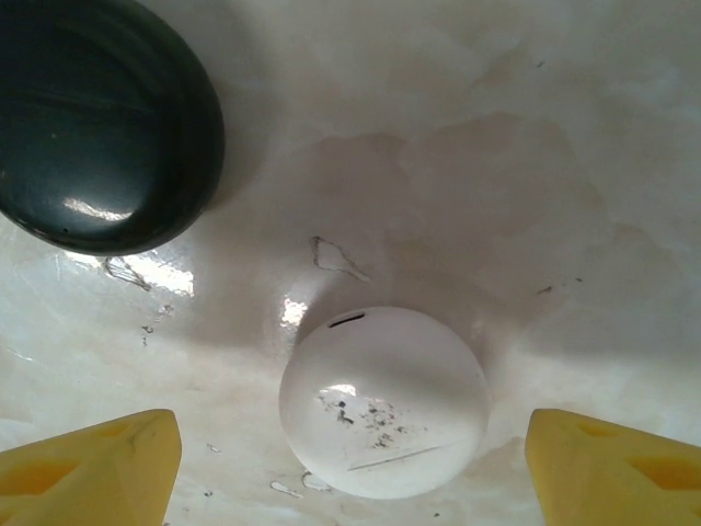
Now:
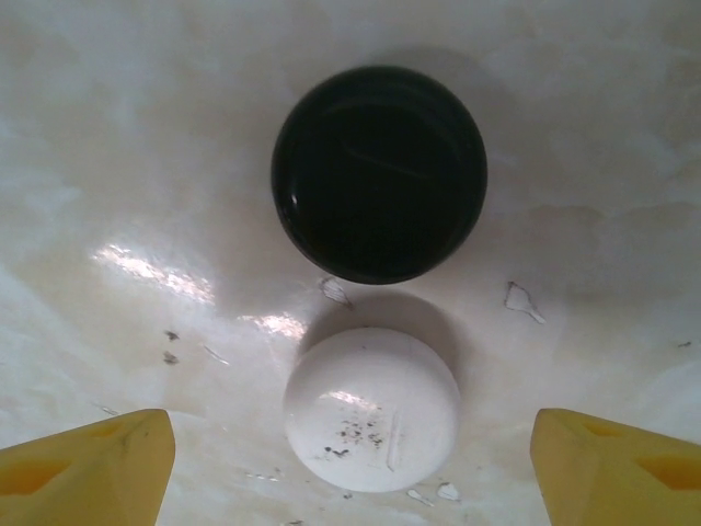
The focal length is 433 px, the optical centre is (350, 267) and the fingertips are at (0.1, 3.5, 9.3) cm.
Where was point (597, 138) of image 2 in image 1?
[372, 43]
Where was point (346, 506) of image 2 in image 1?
[211, 505]
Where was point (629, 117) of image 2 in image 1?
[404, 11]
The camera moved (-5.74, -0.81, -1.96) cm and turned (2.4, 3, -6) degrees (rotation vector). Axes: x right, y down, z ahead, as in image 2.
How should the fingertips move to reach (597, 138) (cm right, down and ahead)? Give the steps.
Match in image 1: (372, 43)
Lens distortion: small
Corrected for the turn = (372, 43) rotated by (-2.4, -3, 6) degrees = (371, 68)
Parallax in x = 371 - 597 = -226 px
Pixels from centre = 371 - 350 = 21 px
Depth = (focal length × move right - pixels from centre × move ahead) / parallax = (433 × (-5.74) - 21 × (-1.96)) / (-226) = (-2485.42 - (-41.16)) / (-226) = -2444.26 / (-226) = 10.8 cm
Right of the camera = (x - centre x) × depth / focal length = (597 - 350) × 10.8 / 433 = 6.2 cm
Down from the camera = (y - centre y) × depth / focal length = (138 - 267) × 10.8 / 433 = -3.2 cm
Offset = (right, down, depth) - fingertips = (6.2, -3.2, 10.8) - (0.1, 3.5, 9.3) = (6.1, -6.7, 1.5) cm
Between the fingers? no
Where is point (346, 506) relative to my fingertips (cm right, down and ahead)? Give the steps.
Match in image 1: (211, 505)
Lens distortion: small
Corrected for the turn = (211, 505) rotated by (-2.4, -3, 6) degrees = (155, 516)
Parallax in x = 155 - 346 = -191 px
Pixels from centre = 155 - 350 = -195 px
Depth = (focal length × move right - pixels from centre × move ahead) / parallax = (433 × (-5.74) - (-195) × (-1.96)) / (-191) = (-2485.42 - 382.2) / (-191) = -2867.62 / (-191) = 15.0 cm
Right of the camera = (x - centre x) × depth / focal length = (346 - 350) × 15.0 / 433 = -0.1 cm
Down from the camera = (y - centre y) × depth / focal length = (506 - 267) × 15.0 / 433 = 8.3 cm
Offset = (right, down, depth) - fingertips = (-0.1, 8.3, 15.0) - (0.1, 3.5, 9.3) = (-0.2, 4.8, 5.7) cm
Between the fingers? no
